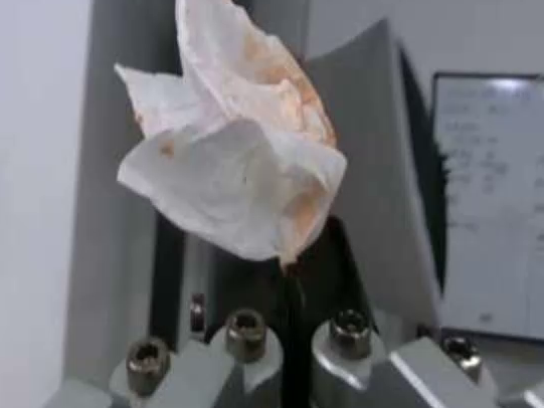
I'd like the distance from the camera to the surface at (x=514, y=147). 2.494 metres
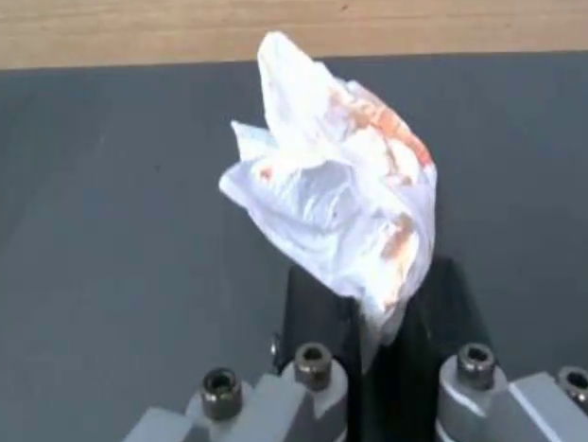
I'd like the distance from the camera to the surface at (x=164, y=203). 0.143 metres
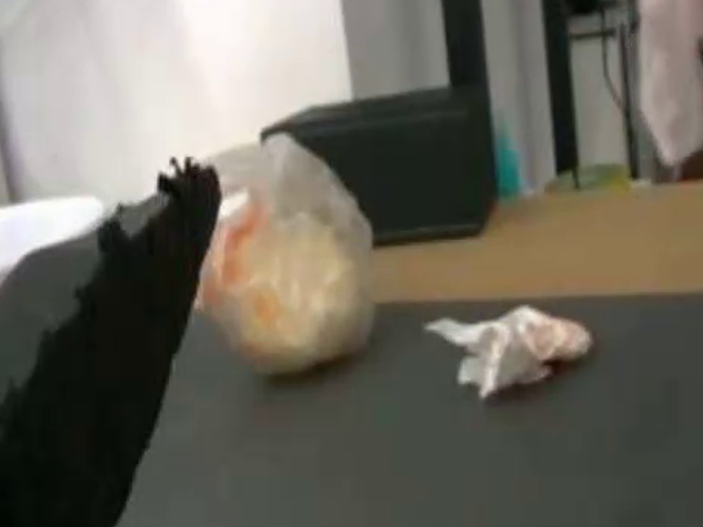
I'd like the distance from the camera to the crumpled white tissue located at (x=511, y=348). 0.396 metres
